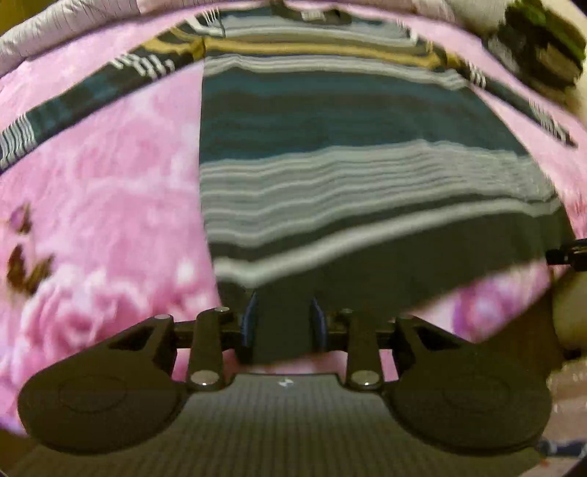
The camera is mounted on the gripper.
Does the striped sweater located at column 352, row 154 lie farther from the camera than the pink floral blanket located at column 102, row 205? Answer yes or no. yes
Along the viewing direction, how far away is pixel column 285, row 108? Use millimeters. Approximately 249mm.
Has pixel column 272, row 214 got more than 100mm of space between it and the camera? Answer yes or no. yes
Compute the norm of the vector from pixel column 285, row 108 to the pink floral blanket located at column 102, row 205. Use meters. Estimated: 0.187m.
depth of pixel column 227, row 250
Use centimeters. I'd say 17.2cm.
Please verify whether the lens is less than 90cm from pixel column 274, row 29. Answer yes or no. yes
